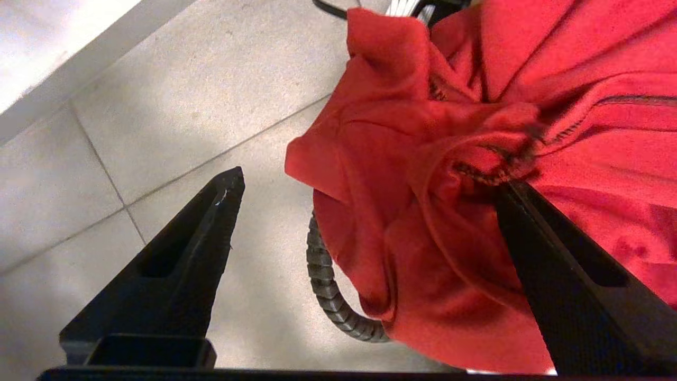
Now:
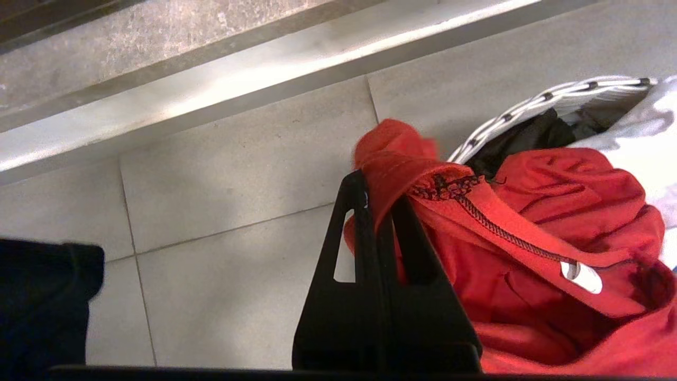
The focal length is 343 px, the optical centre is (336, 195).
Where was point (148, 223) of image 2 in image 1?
[126, 171]
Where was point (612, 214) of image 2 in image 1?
out of view
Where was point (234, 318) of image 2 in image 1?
[239, 252]
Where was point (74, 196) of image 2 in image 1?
[46, 158]
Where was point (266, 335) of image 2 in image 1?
[276, 264]
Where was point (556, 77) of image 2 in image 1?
out of view
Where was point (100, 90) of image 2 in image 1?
out of view
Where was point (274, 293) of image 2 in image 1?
[273, 220]
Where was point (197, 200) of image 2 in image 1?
[165, 135]
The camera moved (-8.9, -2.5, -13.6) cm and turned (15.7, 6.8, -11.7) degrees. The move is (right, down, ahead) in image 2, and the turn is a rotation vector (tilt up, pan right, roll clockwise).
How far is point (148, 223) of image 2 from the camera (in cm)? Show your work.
In image 1: (126, 171)
Lens distortion: small
Without the rotation = (126, 171) rotated by (-15.7, -6.8, 11.7) degrees = (66, 217)
Shift in x = 66 - 148 = -82 px
Pixels from centre = 66 - 336 = -270 px
Depth = (focal length * move right - pixels from centre * move ahead) / shift = (343 * (-8.9) - (-270) * (-13.6)) / (-82) = (-3052.7 - 3672) / (-82) = -6724.7 / (-82) = 82.0 cm
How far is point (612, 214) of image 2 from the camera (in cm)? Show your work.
In image 1: out of view, so can't triangulate
Depth: about 27.5 cm
